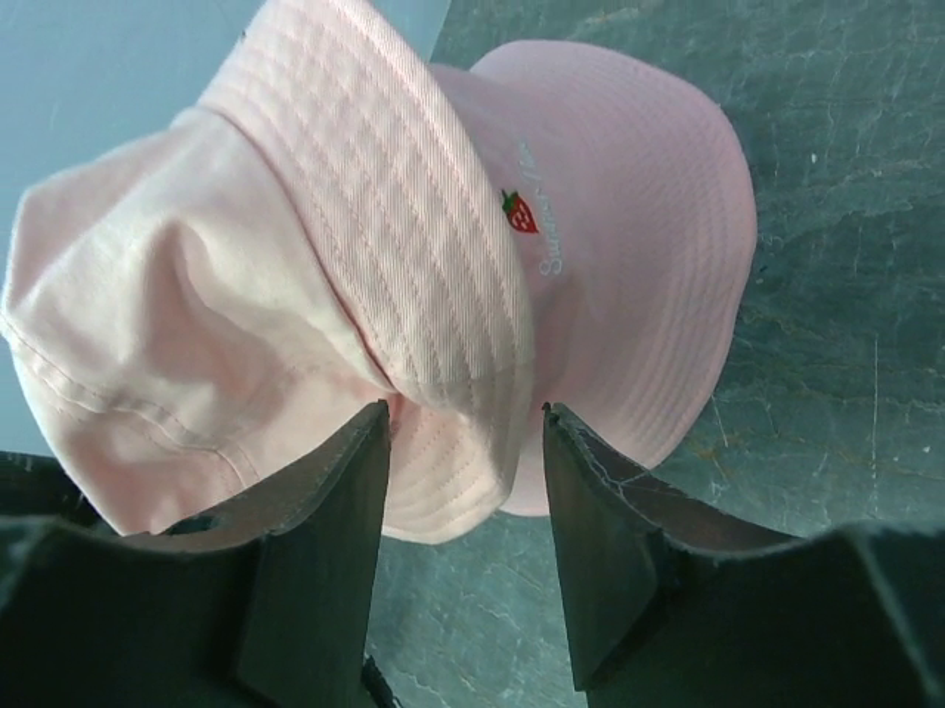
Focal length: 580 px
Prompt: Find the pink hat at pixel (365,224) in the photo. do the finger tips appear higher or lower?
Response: lower

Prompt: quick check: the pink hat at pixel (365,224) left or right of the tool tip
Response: left

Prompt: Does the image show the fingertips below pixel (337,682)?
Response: no

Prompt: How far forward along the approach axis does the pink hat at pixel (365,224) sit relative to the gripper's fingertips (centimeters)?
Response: around 3.9 centimeters

